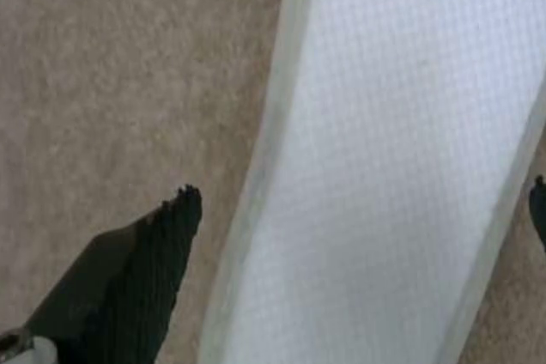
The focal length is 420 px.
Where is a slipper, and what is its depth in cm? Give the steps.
Position in the image: (403, 178)
Edge pixels: (255, 148), (515, 206)
Size in the image = sqrt((515 - 255)**2 + (206 - 148)**2) = 266 px
Real size ~ 9.2 cm
Depth = focal length * real size / size in the image = 420 * 9.2 / 266 = 14.5 cm
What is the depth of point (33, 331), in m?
0.073
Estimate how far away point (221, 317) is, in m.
0.146
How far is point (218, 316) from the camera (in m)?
0.147
